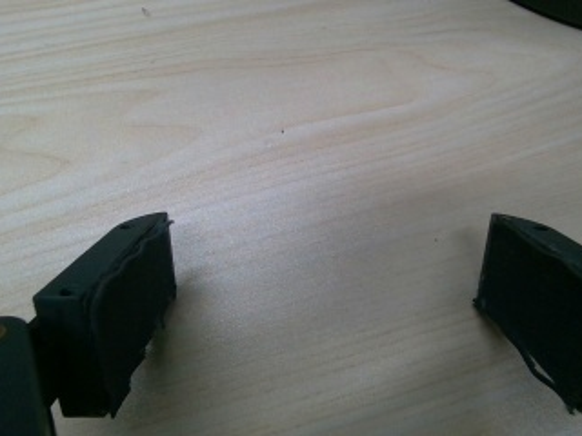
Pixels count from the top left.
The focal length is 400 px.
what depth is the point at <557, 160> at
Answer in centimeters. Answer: approximately 12.9 cm
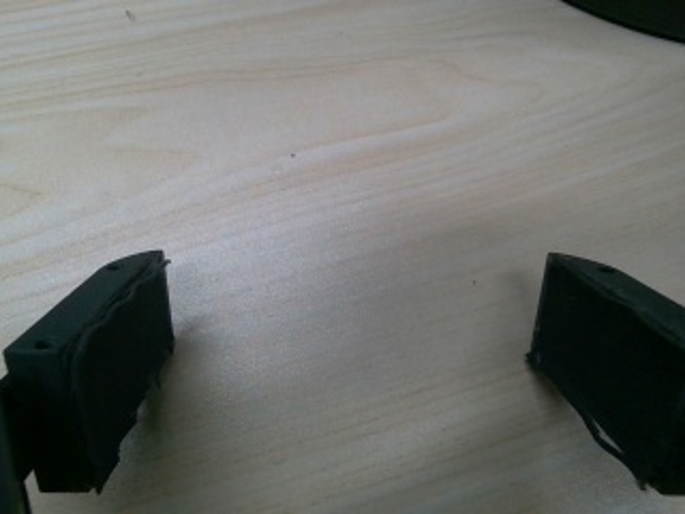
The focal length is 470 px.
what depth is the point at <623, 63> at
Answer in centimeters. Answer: approximately 15.8 cm
